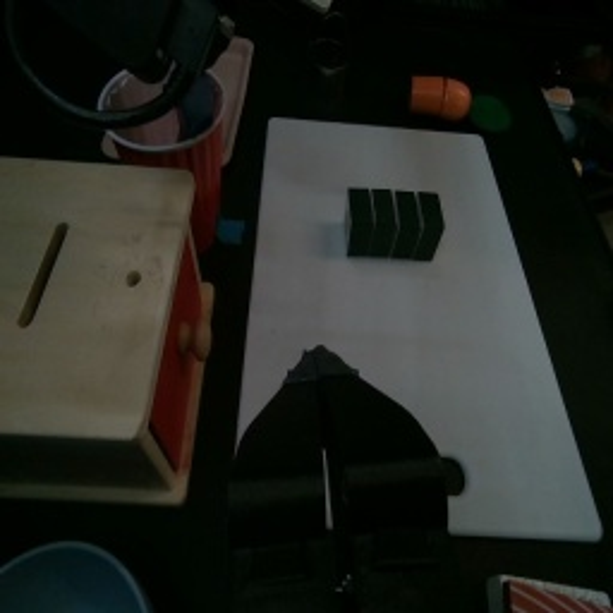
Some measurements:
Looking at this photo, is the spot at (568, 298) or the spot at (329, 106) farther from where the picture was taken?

The spot at (329, 106)

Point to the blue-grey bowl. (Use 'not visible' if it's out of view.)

(61, 585)

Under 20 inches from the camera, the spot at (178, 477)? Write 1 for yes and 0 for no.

1

